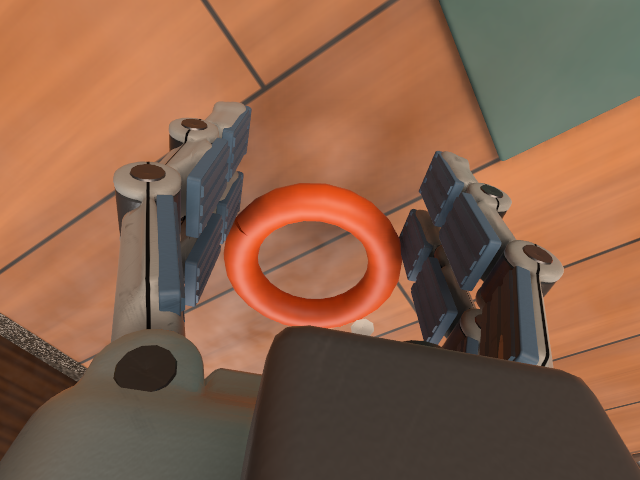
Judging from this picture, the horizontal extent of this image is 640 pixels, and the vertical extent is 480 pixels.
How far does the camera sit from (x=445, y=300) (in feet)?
0.404

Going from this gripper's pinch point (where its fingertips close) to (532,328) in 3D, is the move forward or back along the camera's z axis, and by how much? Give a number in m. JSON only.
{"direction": "back", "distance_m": 0.071}

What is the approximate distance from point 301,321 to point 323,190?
0.241 ft

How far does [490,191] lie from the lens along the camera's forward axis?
0.127 meters

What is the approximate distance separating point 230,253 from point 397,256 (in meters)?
0.074

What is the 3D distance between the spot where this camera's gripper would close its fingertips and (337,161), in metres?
0.053

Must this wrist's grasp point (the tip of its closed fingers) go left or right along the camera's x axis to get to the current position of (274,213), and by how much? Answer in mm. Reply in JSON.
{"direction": "left", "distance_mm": 23}

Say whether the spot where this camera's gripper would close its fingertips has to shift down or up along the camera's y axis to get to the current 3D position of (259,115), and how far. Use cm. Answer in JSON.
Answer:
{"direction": "up", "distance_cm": 4.5}

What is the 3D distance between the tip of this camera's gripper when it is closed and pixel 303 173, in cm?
5.6

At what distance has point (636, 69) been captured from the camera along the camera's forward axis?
0.529 ft

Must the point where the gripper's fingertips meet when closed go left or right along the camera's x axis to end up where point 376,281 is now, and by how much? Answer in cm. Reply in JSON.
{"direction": "right", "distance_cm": 2.2}

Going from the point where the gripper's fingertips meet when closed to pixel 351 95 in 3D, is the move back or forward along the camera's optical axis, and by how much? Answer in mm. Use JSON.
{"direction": "forward", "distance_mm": 27}

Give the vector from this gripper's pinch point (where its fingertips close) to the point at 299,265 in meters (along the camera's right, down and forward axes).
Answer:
(-0.017, 0.031, 0.088)

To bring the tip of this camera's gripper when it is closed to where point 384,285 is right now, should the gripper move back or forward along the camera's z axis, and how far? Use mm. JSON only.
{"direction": "forward", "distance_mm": 27}

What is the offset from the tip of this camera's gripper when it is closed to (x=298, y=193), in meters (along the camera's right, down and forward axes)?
(-0.013, -0.003, 0.004)

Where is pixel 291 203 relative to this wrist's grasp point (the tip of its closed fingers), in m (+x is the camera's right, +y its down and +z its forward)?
(-0.016, 0.001, 0.004)

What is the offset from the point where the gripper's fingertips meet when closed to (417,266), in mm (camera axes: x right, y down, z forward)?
(35, 26, 4)

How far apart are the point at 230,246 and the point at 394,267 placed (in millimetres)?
73

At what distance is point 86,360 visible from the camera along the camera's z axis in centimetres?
30.2

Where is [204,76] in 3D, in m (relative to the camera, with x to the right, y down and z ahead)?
(-0.053, -0.074, 0.173)
